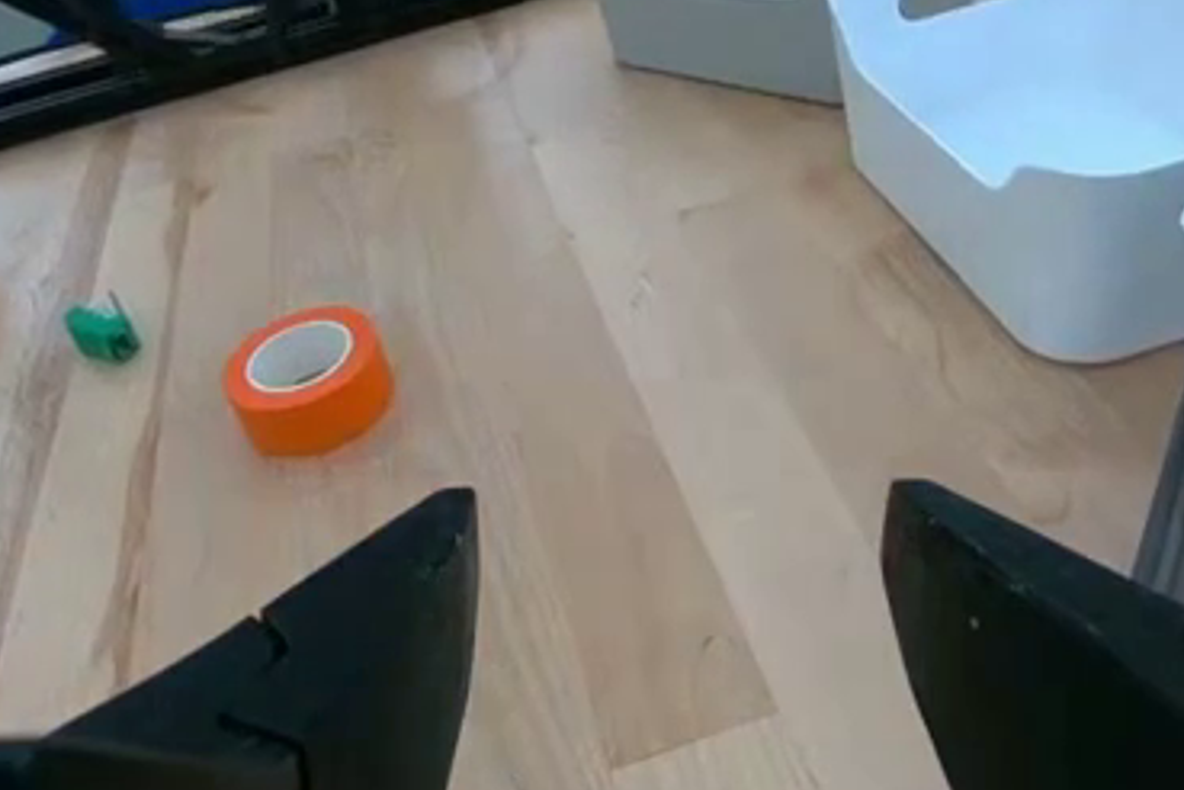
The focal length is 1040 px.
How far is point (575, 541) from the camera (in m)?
0.335
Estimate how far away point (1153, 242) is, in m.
0.312
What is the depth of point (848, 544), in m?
0.313
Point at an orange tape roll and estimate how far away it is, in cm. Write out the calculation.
Position in the image: (306, 370)
Edges: (238, 418), (379, 348)
Apparent span = √((379 - 238)² + (418 - 348)²) = 157 px
True span ≈ 5.8 cm
Depth = focal length · true span / apparent span = 1040 · 5.8 / 157 = 38.4 cm
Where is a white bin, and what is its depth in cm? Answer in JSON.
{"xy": [1063, 110], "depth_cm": 47.0}
